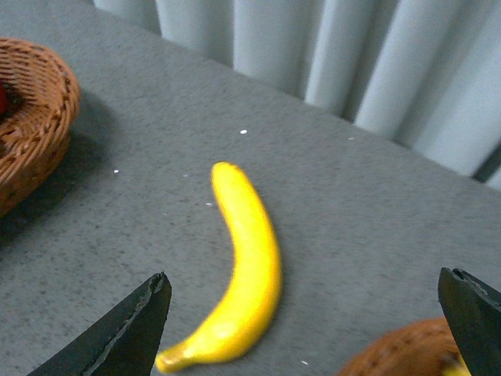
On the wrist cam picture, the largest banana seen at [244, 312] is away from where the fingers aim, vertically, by 4.5 in down.
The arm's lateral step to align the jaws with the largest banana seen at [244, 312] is 1.0 in to the left.
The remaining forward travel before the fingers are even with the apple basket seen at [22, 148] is 7.5 in.
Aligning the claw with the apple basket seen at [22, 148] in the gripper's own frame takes 8.5 in to the left and 1.1 in down.
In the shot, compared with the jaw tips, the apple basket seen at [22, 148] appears higher.
